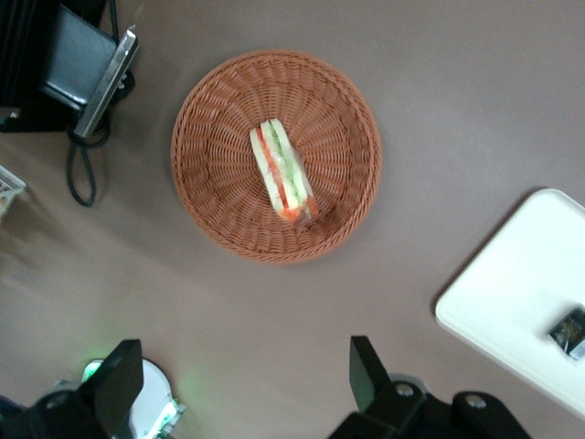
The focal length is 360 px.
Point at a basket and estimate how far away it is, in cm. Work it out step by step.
Pixel: (219, 165)
Opposite edges: (276, 50), (276, 262)
Size in pixels = 262 − 50 = 212 px
True size ≈ 29.1 cm
Depth = focal length × true size ÷ size in pixels = 360 × 29.1 ÷ 212 = 49.4 cm
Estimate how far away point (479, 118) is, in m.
0.506
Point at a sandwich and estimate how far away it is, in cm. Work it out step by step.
Pixel: (283, 170)
Opposite edges: (263, 177), (300, 164)
Size in pixels = √((300 − 263)² + (177 − 164)²) = 39 px
True size ≈ 5.2 cm
Depth = focal length × true size ÷ size in pixels = 360 × 5.2 ÷ 39 = 48.0 cm
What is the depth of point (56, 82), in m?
0.482
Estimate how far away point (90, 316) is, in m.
0.655
